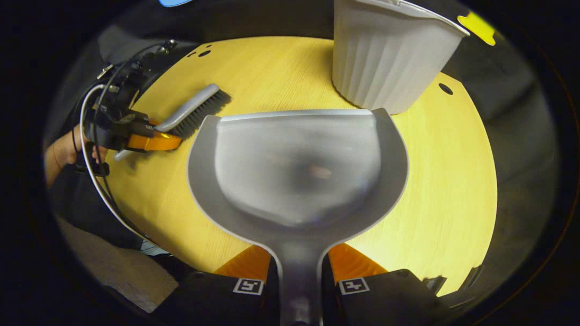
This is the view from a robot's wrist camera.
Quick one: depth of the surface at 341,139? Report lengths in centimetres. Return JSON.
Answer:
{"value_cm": 18}
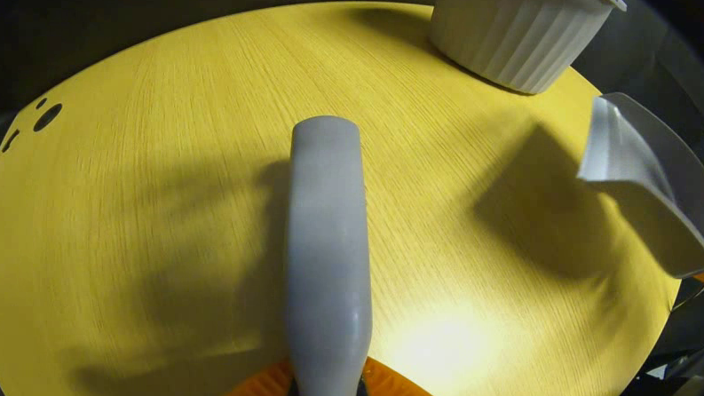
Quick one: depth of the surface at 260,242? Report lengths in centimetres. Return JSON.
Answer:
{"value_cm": 15}
